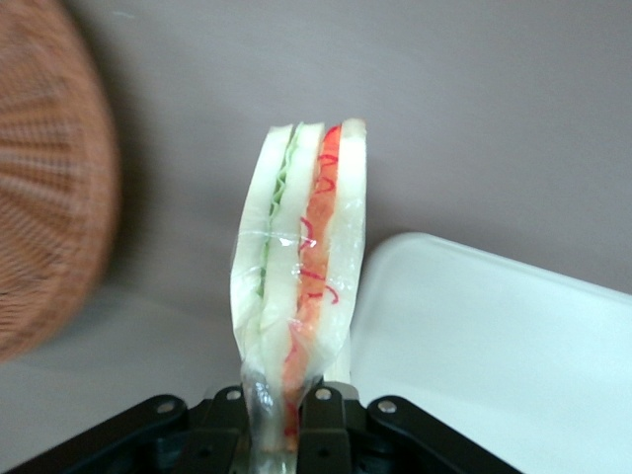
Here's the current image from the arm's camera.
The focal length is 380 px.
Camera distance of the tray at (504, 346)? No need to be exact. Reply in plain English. About 29 centimeters from the camera.
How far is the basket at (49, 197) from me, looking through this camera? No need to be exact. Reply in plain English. The basket at (49, 197) sits about 27 centimeters away.
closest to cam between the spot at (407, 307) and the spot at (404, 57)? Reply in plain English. Going with the spot at (404, 57).
